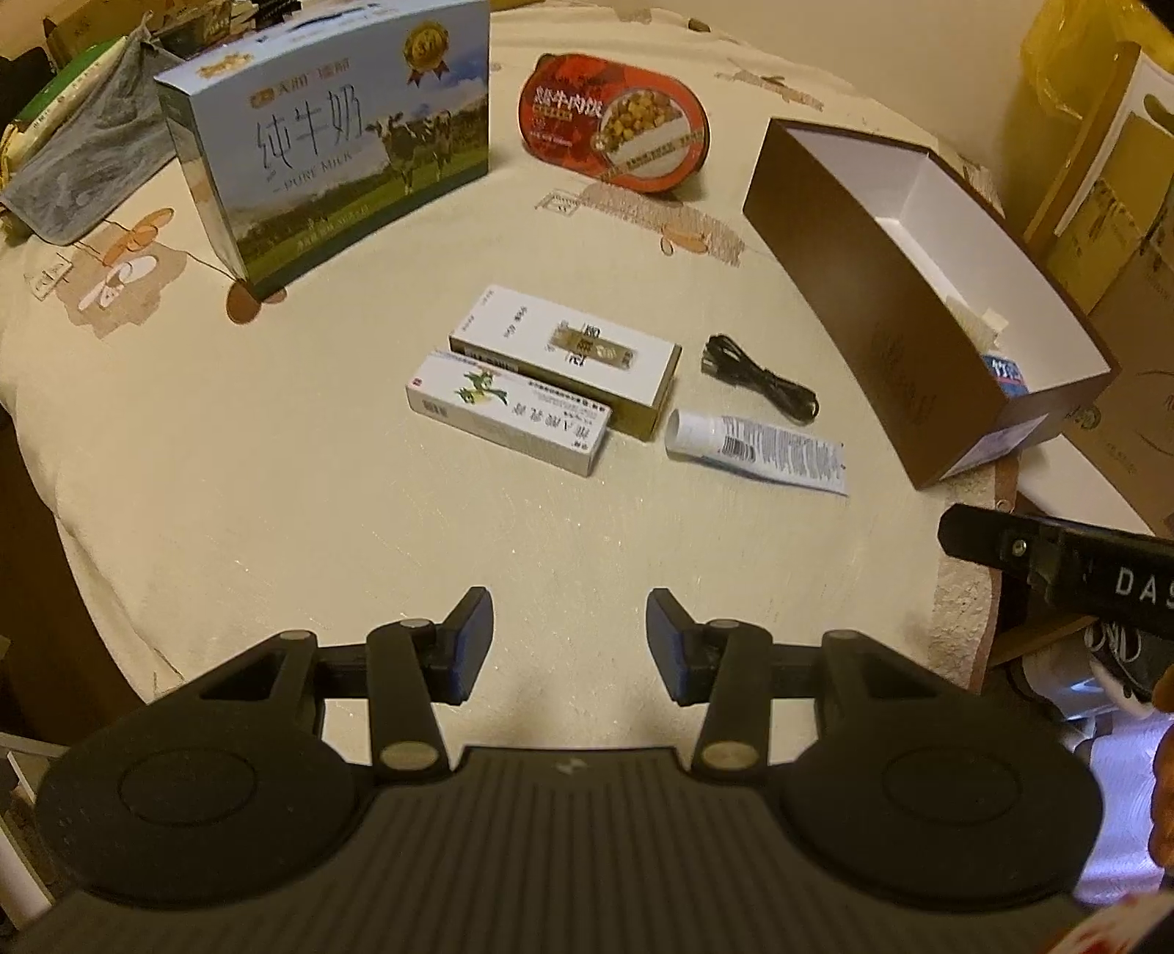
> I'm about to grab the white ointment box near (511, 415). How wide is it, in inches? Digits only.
1.8
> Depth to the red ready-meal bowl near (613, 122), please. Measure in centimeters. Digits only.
48.0
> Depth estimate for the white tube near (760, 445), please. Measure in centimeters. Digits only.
35.3
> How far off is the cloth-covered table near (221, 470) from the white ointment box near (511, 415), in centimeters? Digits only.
20.9
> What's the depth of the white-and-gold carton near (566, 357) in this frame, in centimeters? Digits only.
34.5
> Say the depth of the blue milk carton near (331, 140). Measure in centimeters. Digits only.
35.0
